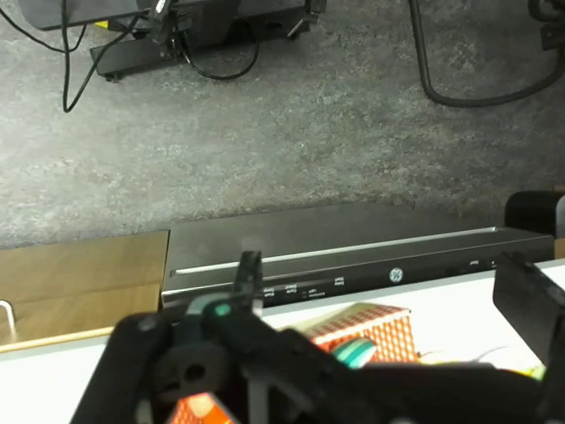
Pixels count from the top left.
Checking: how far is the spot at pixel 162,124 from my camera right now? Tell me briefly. From the lens, the spot at pixel 162,124 is about 1.280 m away.
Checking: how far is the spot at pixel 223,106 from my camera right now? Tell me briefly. From the lens, the spot at pixel 223,106 is about 1.317 m away.
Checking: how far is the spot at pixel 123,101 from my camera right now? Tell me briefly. From the lens, the spot at pixel 123,101 is about 1.246 m away.
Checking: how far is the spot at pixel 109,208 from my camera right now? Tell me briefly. From the lens, the spot at pixel 109,208 is about 1.276 m away.
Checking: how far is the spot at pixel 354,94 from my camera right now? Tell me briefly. From the lens, the spot at pixel 354,94 is about 1.419 m away.
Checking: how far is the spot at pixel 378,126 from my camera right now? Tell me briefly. From the lens, the spot at pixel 378,126 is about 1.457 m away.
